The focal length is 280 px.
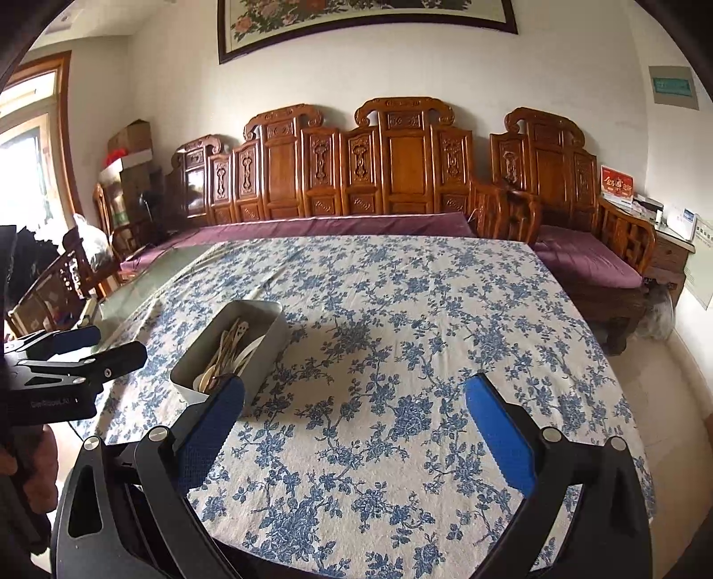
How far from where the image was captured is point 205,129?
1.429 m

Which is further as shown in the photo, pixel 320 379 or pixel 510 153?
pixel 510 153

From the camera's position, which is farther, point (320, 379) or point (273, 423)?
point (320, 379)

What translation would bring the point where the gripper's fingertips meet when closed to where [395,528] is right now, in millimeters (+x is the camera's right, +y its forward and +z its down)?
(39, 70, 188)

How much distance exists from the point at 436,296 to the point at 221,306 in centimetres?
46.2

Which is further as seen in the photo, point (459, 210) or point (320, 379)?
point (459, 210)

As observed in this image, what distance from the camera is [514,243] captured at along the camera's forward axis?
726mm

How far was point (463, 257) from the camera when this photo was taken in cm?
66.5

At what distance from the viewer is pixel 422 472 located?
25.1 cm

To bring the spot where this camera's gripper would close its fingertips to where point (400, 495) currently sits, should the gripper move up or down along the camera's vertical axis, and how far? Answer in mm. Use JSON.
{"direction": "down", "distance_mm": 166}

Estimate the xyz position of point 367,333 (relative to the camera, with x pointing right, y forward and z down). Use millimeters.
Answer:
(22, 455, 55)

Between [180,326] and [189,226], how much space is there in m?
1.553

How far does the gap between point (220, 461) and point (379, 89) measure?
1.640m

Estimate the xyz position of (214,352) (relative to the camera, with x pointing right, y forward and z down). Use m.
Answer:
(-0.244, 0.426, 0.090)

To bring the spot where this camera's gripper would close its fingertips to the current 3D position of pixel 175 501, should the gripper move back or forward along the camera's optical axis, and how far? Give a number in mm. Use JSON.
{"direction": "back", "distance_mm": 88}

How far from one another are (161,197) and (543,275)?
2330 millimetres

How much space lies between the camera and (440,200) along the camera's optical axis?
4.295 feet

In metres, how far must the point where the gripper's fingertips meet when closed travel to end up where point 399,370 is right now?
0.269

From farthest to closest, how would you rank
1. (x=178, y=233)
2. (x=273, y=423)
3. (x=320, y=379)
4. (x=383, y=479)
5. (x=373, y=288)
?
1. (x=178, y=233)
2. (x=373, y=288)
3. (x=320, y=379)
4. (x=273, y=423)
5. (x=383, y=479)

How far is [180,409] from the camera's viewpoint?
334 millimetres

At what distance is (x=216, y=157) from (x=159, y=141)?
0.722 meters

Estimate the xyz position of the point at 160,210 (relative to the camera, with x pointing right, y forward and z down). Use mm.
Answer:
(-1443, 1582, -670)

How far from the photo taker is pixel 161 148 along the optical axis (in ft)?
5.034

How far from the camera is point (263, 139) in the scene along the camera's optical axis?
4.526ft

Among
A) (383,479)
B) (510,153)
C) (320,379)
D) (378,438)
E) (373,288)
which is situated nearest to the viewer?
(383,479)

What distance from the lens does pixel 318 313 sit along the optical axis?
0.516 m

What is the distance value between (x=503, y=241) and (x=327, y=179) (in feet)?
3.337
